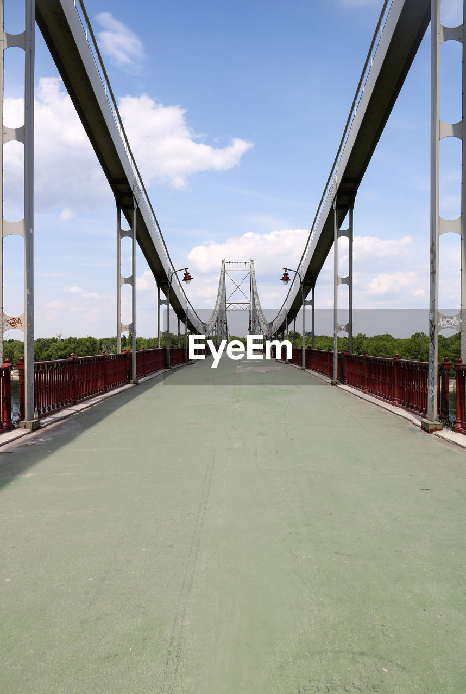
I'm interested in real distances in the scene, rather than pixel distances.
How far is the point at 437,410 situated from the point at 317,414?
7.33 ft

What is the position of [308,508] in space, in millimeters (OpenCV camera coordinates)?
(650, 1391, 3721)

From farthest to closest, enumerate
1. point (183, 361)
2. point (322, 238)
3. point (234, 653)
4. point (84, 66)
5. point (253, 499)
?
point (183, 361), point (322, 238), point (84, 66), point (253, 499), point (234, 653)

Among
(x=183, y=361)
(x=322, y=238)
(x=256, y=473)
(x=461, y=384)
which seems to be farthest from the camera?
(x=183, y=361)

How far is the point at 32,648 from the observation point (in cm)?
203

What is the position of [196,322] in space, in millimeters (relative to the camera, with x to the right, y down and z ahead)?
(-3536, -2331, 41844)

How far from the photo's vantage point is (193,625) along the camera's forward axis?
85.4 inches

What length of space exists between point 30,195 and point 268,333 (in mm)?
45724

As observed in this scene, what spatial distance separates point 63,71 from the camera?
426 inches

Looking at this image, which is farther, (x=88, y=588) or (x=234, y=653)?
(x=88, y=588)

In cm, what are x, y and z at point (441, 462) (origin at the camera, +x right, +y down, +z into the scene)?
(255, 141, 530)

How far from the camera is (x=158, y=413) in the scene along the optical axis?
8680 millimetres

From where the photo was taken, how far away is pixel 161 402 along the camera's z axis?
10305 mm

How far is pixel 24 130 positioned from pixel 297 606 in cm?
781

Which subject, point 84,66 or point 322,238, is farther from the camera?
point 322,238

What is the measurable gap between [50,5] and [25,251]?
5.90 metres

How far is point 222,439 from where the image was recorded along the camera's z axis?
6344 mm

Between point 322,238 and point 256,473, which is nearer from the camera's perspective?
point 256,473

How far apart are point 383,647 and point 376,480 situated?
260 centimetres

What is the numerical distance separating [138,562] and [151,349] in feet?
57.7

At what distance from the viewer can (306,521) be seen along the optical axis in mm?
3453

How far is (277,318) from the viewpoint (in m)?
39.4

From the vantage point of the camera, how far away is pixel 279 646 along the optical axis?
203 cm
